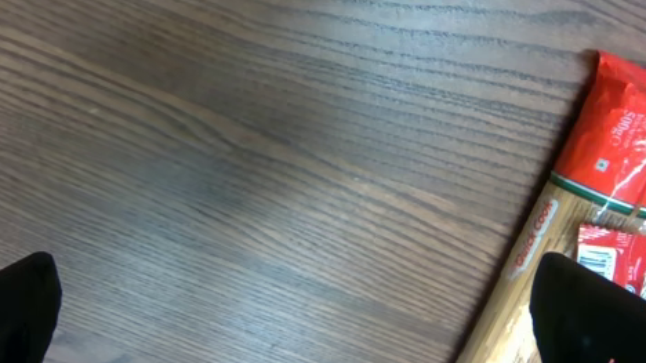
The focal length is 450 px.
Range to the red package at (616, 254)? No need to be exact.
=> 21 cm
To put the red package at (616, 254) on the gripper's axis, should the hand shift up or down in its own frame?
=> down
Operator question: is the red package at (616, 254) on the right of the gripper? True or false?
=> true
